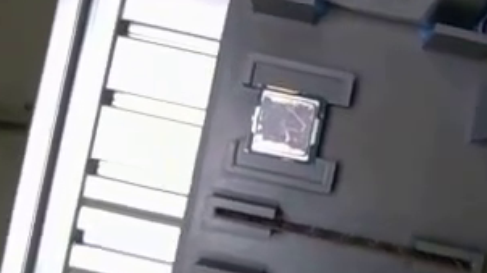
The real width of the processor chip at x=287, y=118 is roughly 3.5cm.
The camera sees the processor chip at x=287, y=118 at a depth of 33.5cm.
